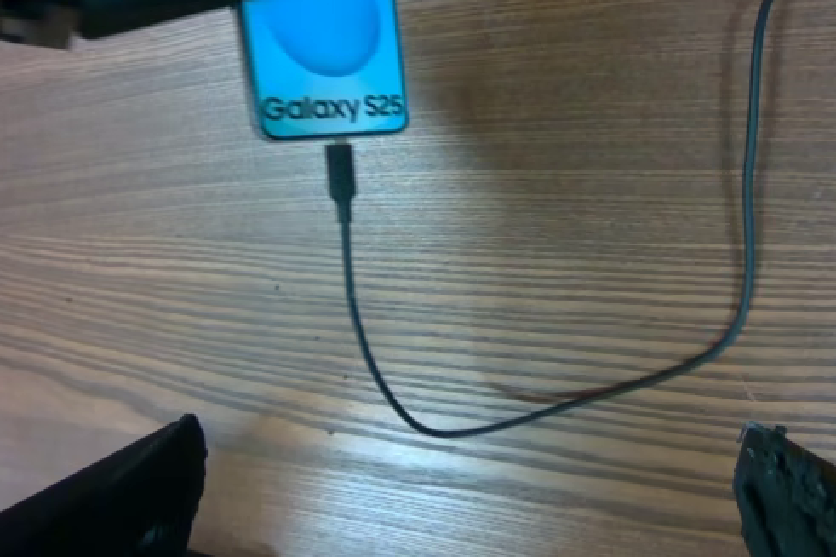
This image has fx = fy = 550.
Question: Is the phone at (319, 29) within 0.046 metres of the gripper's line of approach?
Options: Yes | No
Answer: No

Question: Say the depth of the phone at (319, 29).
Options: 0.131 metres | 0.224 metres
Answer: 0.224 metres

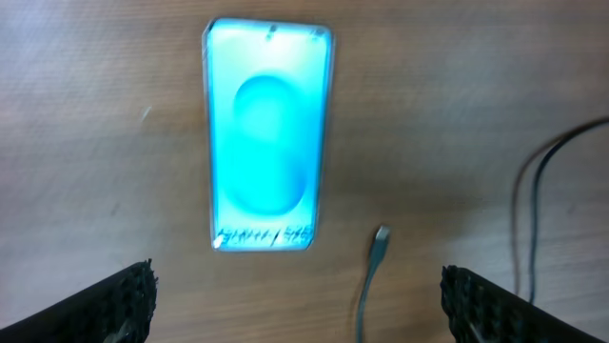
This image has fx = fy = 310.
Question: Is the phone at (267, 57) within 0.03 metres of the gripper's line of approach?
Options: Yes | No
Answer: No

Question: Say the depth of the phone at (267, 57).
Options: 0.174 metres | 0.354 metres
Answer: 0.174 metres

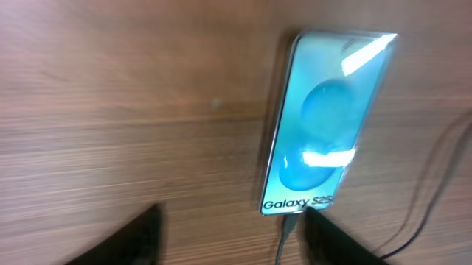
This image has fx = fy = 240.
Question: Say the depth of the phone at (338, 62).
Options: 0.071 metres | 0.145 metres
Answer: 0.145 metres

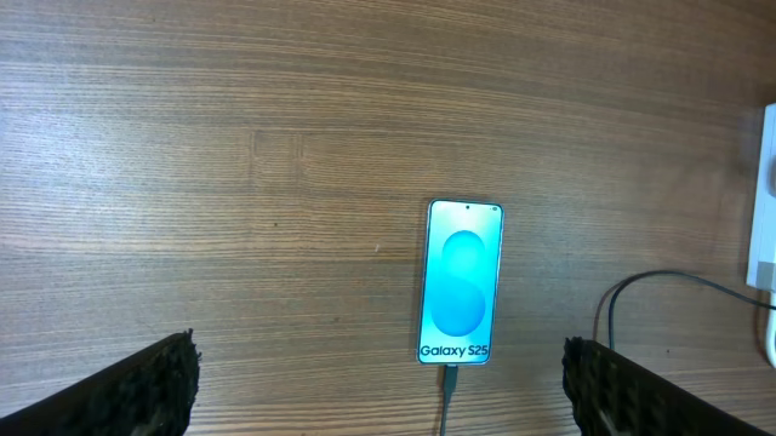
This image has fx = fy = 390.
Question: Say the depth of the phone at (464, 229).
Options: 0.347 metres | 0.104 metres | 0.190 metres
Answer: 0.347 metres

